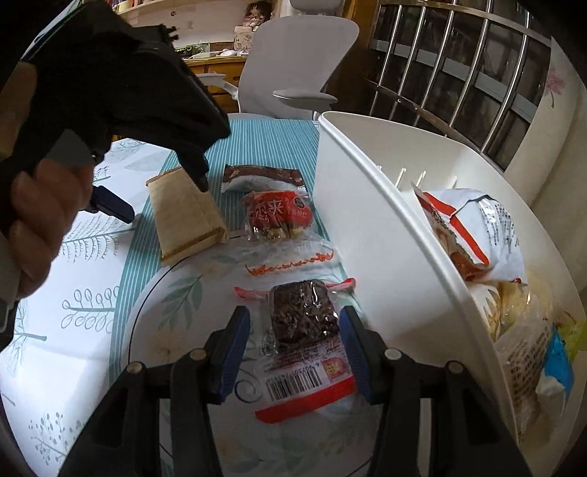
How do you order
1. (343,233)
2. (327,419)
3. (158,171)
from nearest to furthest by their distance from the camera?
(327,419) < (343,233) < (158,171)

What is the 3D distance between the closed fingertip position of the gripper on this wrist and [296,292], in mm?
19

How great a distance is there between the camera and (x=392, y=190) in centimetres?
10.3

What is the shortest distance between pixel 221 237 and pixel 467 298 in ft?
0.564

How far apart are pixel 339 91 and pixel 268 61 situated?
1.017 feet

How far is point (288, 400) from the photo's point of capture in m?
0.117

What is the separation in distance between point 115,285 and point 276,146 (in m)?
0.268

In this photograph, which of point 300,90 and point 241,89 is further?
point 241,89

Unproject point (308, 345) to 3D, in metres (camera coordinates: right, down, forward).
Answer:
(0.009, 0.059, 0.135)

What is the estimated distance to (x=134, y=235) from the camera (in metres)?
0.175

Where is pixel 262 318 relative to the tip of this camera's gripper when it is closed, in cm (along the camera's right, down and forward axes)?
(-2.3, 0.8, 1.9)

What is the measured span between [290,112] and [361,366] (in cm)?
89.2

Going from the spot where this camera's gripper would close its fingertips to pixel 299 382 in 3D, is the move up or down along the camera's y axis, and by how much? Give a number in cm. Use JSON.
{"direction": "down", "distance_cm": 4.5}

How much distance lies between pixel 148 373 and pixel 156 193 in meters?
0.187

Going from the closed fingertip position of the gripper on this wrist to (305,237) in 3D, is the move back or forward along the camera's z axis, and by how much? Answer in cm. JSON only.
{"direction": "forward", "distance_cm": 6.3}

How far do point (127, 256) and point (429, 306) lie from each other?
8.86 inches

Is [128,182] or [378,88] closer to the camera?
[128,182]

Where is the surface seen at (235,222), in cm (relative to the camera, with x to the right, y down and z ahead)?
(-5.4, -2.8, 19.9)

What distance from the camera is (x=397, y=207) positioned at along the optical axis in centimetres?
9.9

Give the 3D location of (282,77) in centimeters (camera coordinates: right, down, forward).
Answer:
(-4.3, -65.3, 64.4)

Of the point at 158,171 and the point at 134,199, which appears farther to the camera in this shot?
the point at 158,171

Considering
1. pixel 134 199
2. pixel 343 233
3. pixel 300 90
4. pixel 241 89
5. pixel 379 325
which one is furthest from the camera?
pixel 241 89

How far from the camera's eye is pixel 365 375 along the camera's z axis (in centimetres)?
7.2

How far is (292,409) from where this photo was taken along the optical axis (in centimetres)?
11.4

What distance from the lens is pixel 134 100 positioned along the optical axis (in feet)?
0.215

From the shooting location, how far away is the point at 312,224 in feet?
0.670

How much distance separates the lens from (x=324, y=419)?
0.365ft
